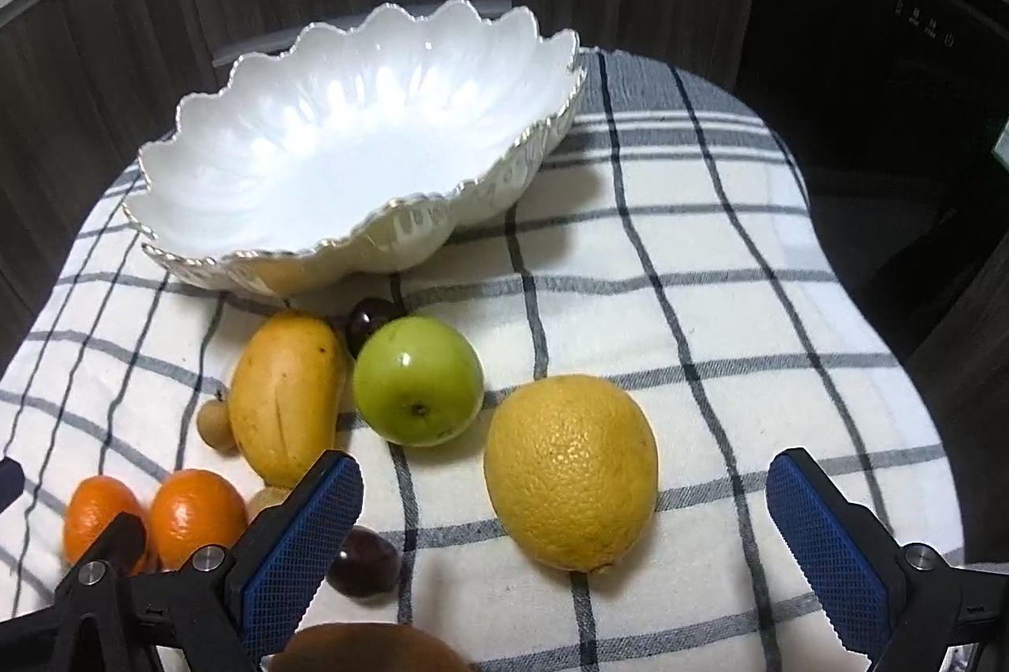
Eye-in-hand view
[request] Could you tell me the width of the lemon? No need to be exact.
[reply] 52 mm
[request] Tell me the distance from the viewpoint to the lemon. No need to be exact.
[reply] 126 mm
